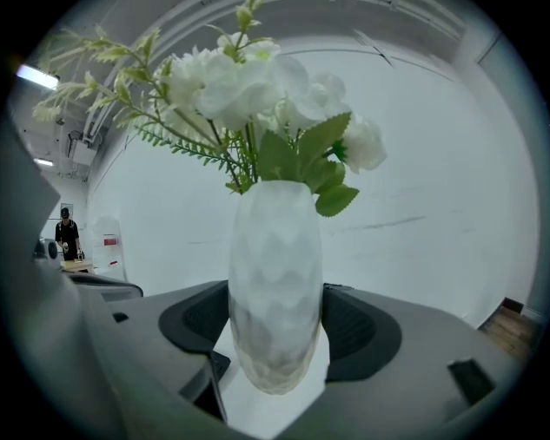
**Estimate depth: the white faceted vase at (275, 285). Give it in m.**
around 0.062m

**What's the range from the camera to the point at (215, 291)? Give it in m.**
around 0.067m

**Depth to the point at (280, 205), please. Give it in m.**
around 0.067m

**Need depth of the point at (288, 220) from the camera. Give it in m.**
around 0.066m

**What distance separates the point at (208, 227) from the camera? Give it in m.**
around 0.626m

